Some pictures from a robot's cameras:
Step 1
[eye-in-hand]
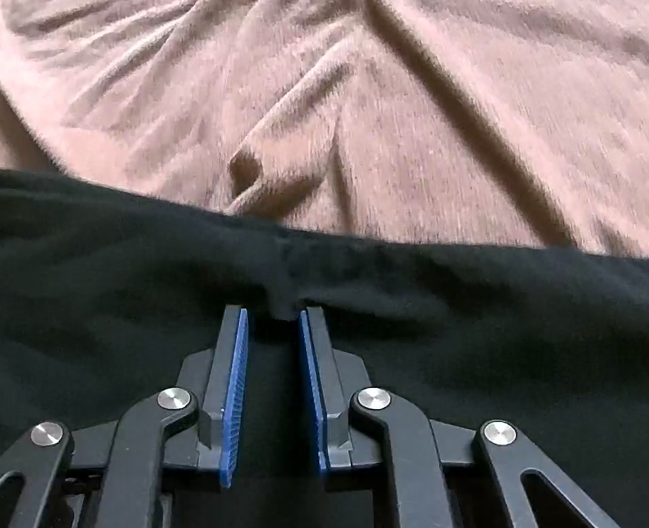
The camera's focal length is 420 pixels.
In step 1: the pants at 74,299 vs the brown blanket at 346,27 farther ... the brown blanket
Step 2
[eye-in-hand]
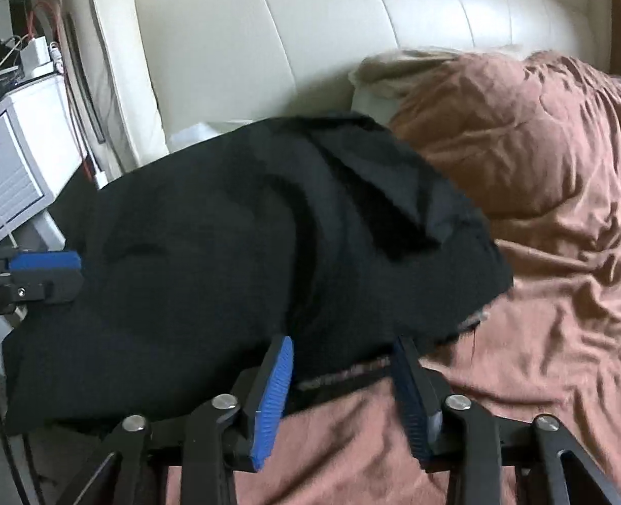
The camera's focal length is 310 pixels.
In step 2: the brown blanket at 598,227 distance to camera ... 28.4 centimetres
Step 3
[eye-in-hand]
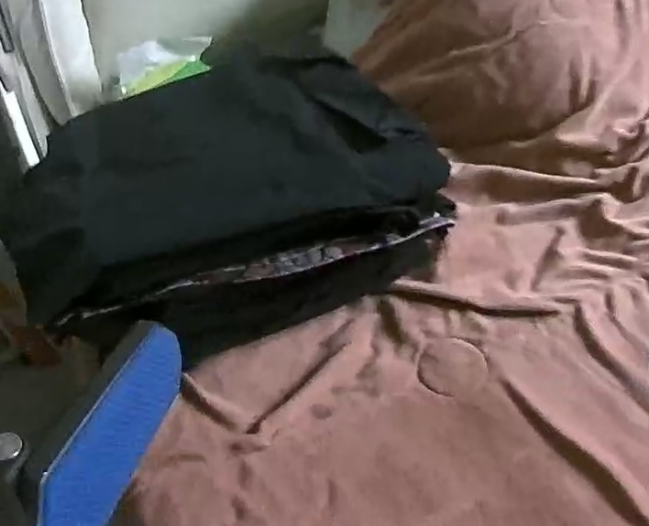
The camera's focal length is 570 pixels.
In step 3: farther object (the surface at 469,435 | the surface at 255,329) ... the surface at 255,329
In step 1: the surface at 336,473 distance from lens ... 7.0 centimetres
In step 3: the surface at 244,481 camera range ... 36.2 centimetres
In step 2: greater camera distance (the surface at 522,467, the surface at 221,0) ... the surface at 221,0
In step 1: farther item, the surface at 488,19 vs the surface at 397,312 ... the surface at 488,19
